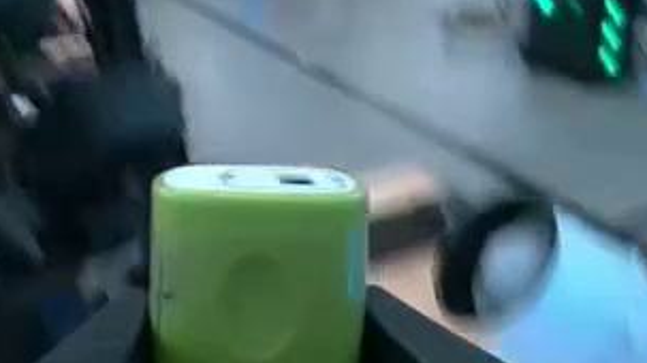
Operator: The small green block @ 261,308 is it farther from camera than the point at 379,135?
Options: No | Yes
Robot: No
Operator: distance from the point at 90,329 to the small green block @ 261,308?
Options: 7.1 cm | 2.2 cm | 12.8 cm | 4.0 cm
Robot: 2.2 cm
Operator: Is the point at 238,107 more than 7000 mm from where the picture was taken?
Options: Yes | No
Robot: No
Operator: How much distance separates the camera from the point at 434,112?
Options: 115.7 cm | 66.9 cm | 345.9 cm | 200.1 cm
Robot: 345.9 cm
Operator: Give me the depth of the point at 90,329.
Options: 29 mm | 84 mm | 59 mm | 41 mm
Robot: 84 mm
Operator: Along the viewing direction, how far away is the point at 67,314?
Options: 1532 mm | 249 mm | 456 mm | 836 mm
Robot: 249 mm
